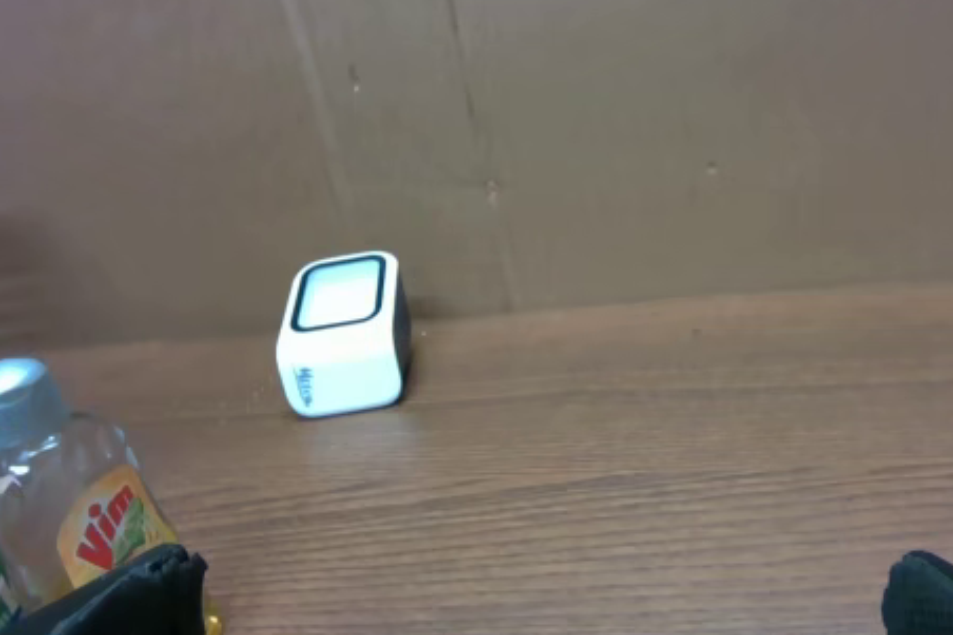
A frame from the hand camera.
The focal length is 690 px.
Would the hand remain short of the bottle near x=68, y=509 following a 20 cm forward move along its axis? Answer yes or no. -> no
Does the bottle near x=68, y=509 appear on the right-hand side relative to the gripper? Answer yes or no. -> no
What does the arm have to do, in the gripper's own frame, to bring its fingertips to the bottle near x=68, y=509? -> 19.6 cm to the left / 10.3 cm down / 14.2 cm forward
